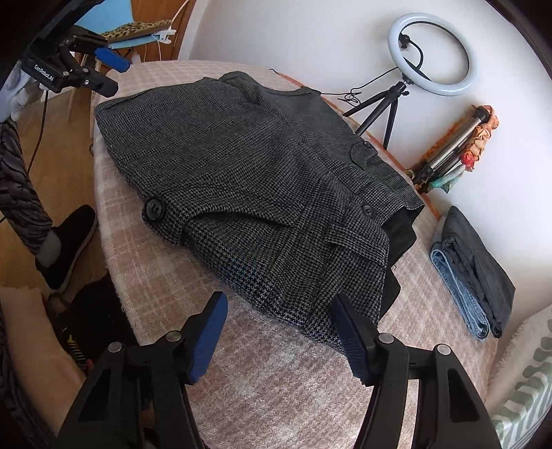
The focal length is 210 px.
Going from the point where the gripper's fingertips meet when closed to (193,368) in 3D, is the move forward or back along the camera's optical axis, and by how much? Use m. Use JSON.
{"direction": "back", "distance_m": 0.068}

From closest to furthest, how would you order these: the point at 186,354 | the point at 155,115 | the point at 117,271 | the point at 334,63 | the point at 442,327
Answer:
the point at 186,354 → the point at 117,271 → the point at 155,115 → the point at 442,327 → the point at 334,63

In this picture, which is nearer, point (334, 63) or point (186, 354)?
point (186, 354)

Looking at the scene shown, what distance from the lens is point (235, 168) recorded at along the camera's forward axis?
0.18m

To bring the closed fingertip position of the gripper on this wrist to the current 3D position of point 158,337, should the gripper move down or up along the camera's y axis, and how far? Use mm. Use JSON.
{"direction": "down", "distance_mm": 25}

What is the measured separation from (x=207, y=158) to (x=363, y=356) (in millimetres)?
189

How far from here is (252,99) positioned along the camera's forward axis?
28.6 centimetres

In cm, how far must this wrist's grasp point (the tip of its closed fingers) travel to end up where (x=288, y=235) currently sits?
5.2

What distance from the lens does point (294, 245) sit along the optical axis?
0.519ft

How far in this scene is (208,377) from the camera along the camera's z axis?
106 mm

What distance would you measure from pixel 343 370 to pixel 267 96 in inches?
14.18

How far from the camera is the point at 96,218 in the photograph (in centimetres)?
13.1

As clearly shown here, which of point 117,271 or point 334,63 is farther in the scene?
point 334,63

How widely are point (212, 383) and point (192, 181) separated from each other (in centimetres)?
14.3

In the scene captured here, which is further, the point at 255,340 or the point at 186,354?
the point at 255,340

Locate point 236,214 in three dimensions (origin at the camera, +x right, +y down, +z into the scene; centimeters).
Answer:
(-3.2, -1.8, 15.7)

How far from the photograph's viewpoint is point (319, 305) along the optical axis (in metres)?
0.12

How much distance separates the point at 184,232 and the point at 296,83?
0.74 meters

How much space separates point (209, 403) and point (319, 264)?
122mm

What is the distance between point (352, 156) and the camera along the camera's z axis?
12.79 inches

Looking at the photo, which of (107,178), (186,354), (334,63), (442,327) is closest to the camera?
(186,354)

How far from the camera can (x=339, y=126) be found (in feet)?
1.23

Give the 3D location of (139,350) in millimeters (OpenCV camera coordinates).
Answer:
(-54, 43, 61)

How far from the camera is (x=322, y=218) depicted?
17.8cm

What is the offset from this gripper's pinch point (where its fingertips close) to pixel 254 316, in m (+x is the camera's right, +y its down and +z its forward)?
(-0.018, 0.017, 0.011)

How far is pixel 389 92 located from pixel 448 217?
1.088ft

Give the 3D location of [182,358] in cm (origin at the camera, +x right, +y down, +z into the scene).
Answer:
(-3.6, 4.5, 6.5)
